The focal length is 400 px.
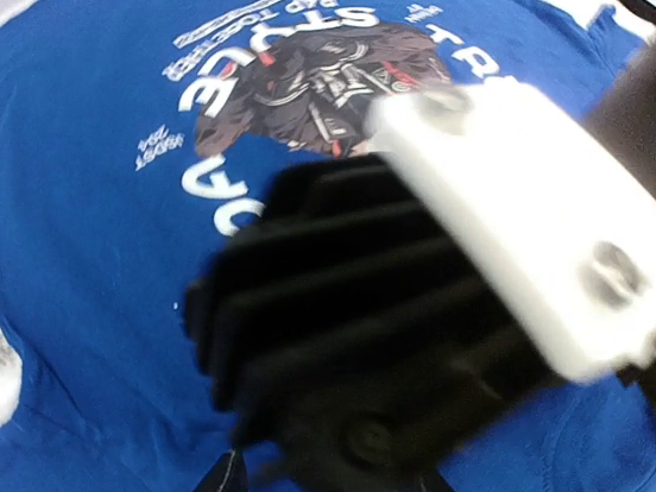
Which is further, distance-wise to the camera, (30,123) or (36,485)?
(30,123)

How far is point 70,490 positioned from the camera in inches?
4.79

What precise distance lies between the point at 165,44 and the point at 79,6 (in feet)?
0.488

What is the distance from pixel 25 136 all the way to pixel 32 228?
8.0 cm

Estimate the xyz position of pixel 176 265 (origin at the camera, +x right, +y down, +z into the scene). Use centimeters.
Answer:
(-6.8, 0.8, 17.1)

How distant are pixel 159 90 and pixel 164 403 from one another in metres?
0.181

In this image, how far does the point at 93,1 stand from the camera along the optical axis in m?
0.281

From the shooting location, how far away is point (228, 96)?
0.219 metres

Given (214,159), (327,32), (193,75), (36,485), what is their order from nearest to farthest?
(36,485)
(214,159)
(193,75)
(327,32)

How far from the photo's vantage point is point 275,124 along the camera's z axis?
0.210 meters

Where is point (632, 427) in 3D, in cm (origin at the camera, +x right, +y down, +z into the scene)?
(14.6, 8.4, 14.0)

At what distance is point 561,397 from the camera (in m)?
0.147

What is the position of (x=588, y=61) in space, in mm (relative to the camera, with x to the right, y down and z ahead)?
(218, -156, 264)

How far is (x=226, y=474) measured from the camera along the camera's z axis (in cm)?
7.6

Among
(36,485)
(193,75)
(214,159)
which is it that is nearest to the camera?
(36,485)

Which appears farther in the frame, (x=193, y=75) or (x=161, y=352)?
(x=193, y=75)

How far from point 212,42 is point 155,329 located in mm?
196

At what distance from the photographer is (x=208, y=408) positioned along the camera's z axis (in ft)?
0.472

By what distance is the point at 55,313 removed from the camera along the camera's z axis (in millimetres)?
157

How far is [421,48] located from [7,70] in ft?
1.087

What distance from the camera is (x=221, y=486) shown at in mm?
71

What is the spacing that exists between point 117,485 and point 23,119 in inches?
9.44

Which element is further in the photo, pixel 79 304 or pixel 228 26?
pixel 228 26
